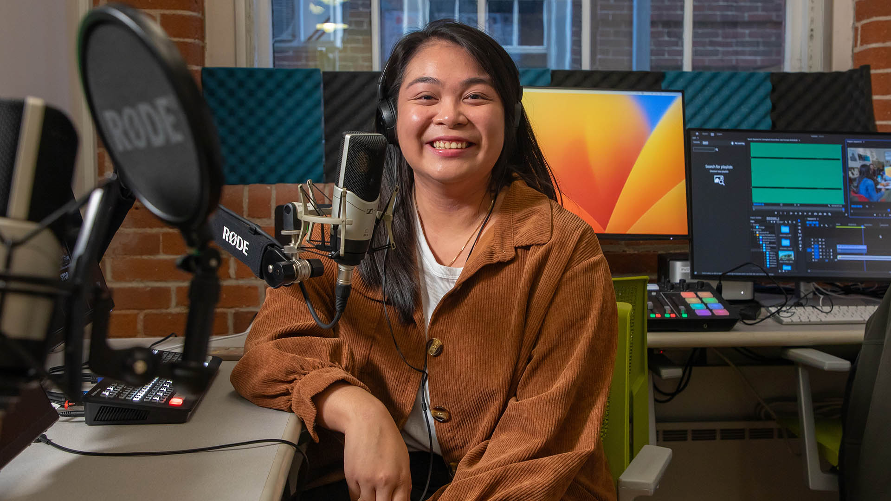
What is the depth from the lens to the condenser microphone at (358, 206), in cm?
93.1
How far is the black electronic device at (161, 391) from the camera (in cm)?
96.0
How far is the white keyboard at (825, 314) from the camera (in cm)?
175.0
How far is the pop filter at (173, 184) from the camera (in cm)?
34.2
